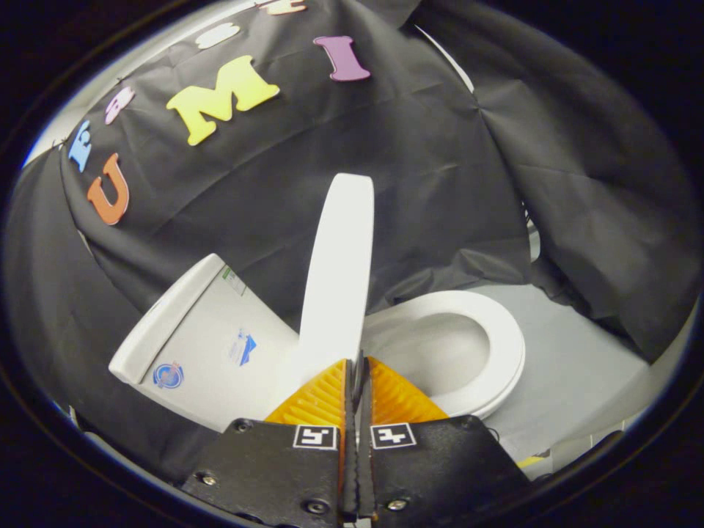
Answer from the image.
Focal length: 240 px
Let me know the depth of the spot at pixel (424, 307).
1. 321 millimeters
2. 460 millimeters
2.
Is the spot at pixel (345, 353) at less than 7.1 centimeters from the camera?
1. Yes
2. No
2.
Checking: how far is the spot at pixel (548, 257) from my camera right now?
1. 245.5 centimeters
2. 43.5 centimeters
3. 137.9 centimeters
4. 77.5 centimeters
4.
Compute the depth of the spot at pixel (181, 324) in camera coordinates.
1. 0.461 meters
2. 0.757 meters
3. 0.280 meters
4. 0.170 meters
3.
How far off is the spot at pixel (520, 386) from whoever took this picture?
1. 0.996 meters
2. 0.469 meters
2.
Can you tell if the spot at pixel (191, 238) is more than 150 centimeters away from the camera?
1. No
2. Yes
1.
